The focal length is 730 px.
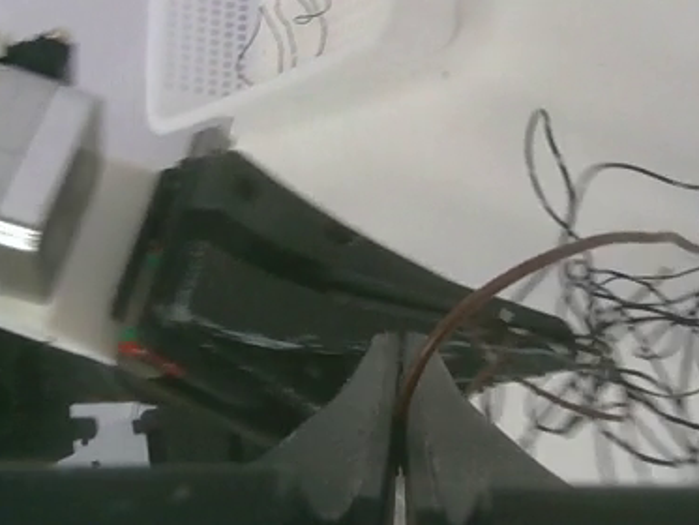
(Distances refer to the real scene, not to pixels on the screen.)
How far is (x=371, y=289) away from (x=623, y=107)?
28.5cm

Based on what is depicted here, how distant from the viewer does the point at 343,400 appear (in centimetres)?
10.1

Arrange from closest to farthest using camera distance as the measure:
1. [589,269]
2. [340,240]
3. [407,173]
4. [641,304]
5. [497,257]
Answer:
[340,240]
[641,304]
[589,269]
[497,257]
[407,173]

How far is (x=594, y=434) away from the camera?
43.5cm

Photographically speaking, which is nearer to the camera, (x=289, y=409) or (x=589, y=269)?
(x=289, y=409)

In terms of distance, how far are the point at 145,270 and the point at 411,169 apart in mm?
392

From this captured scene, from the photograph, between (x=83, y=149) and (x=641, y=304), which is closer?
(x=83, y=149)

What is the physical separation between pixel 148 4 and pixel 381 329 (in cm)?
61.1

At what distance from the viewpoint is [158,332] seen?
19.9 cm

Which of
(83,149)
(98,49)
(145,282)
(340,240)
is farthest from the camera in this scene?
(98,49)

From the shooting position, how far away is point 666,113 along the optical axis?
411mm

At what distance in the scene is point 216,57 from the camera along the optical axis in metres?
0.744

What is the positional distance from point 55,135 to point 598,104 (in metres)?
0.364

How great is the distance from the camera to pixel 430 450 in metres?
0.082

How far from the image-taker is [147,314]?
199 millimetres

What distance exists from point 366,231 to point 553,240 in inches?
7.45

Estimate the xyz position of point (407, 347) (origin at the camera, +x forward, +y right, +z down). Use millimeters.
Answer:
(126, 10, 15)

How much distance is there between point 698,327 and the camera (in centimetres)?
38.9

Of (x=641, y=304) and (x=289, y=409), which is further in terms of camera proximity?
(x=641, y=304)

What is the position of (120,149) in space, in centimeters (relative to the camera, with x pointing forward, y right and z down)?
(80.7, -24.5, -12.2)

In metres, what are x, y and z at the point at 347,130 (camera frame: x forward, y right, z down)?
(0.641, -0.001, -0.115)

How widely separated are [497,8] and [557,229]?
0.562 feet

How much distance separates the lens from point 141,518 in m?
0.033
